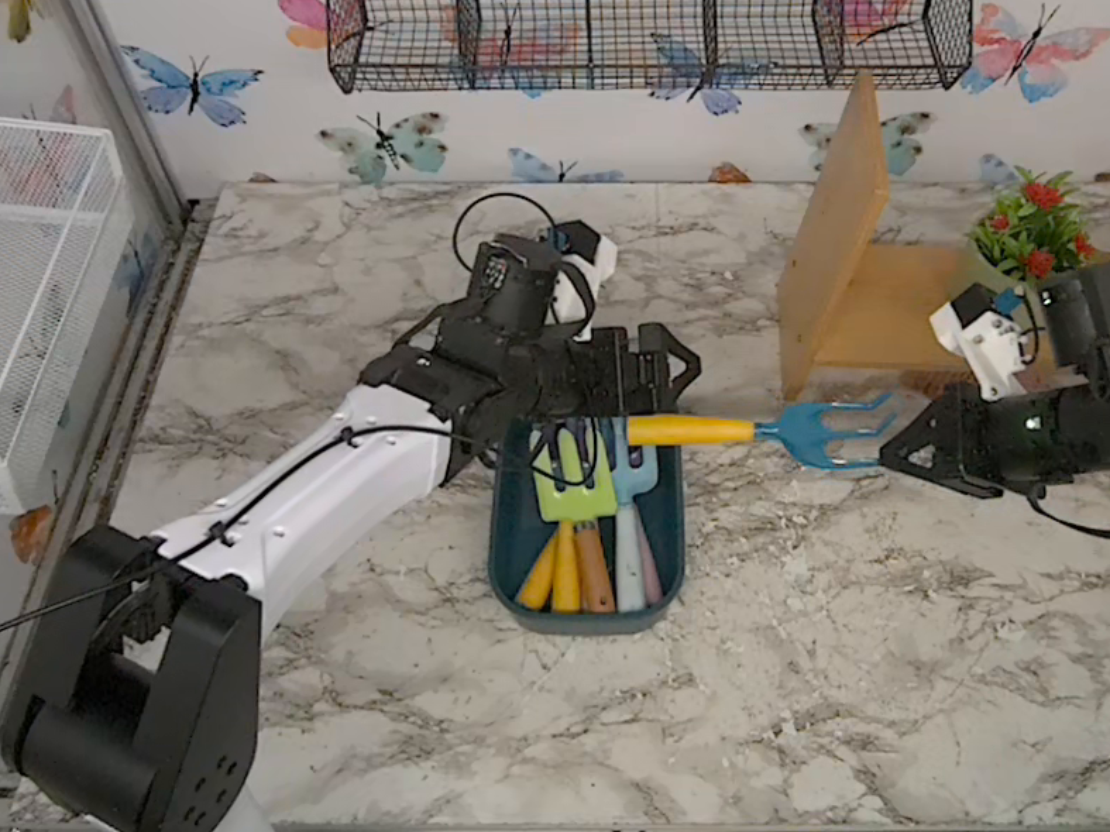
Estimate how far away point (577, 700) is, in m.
0.88
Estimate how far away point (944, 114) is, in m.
1.20
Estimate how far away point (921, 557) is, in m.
0.96
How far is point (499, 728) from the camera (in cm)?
86.5
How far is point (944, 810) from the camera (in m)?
0.83
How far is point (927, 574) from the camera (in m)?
0.94
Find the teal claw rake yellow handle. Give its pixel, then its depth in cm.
(566, 546), 91.9 cm
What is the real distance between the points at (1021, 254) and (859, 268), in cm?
15.4
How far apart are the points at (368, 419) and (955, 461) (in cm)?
37.3
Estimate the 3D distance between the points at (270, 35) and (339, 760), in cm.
70.2
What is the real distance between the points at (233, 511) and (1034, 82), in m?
0.97
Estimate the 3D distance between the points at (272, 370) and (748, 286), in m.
0.51
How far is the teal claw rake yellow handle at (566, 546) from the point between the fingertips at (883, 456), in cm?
28.9
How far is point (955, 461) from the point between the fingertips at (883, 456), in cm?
11.1
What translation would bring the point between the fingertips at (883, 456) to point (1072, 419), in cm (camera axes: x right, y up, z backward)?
8.5, 4.2, 13.7
